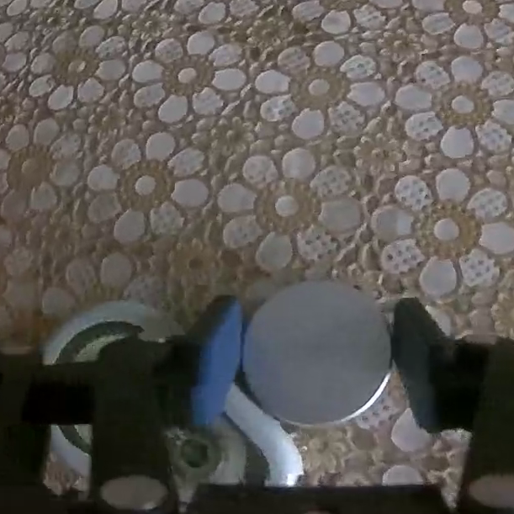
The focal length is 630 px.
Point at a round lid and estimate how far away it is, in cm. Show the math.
Position in the image: (317, 345)
Edges: (316, 282), (316, 426)
Size in the image = 426 − 282 = 144 px
True size ≈ 3.4 cm
Distance = focal length × true size / size in the image = 630 × 3.4 / 144 = 14.9 cm
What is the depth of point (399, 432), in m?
0.16
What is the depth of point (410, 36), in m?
0.22
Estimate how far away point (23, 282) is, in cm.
18.9
